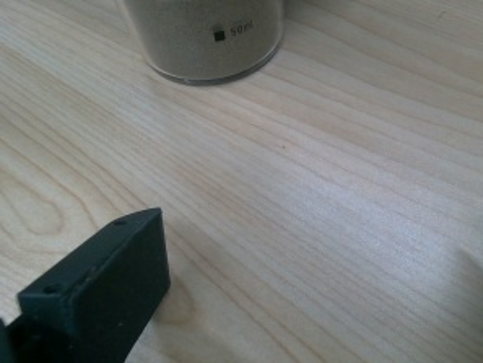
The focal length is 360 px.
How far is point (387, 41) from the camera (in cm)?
17.7
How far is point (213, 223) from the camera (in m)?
0.133
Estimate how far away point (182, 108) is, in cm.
16.0
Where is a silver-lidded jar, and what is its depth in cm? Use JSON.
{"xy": [208, 39], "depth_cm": 14.6}
